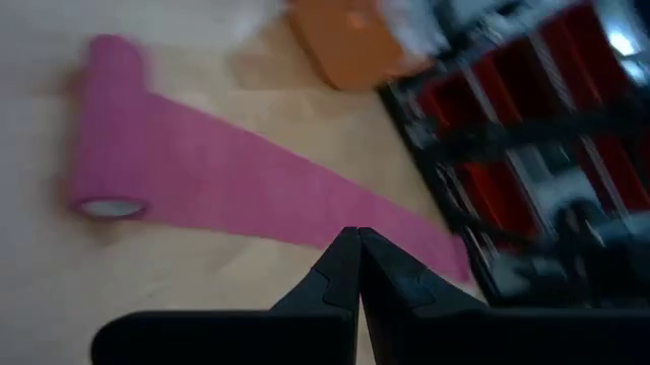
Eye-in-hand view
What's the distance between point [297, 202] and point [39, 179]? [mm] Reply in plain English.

Somewhere around 195 millimetres.

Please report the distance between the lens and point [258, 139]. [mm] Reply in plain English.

It's about 308 millimetres away.

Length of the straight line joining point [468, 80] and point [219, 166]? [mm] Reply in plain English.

Looks like 1894 millimetres.

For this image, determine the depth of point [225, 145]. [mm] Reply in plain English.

270 millimetres, roughly.

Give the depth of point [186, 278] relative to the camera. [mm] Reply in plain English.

197 millimetres, roughly.

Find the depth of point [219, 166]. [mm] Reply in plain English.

Maybe 255 millimetres.

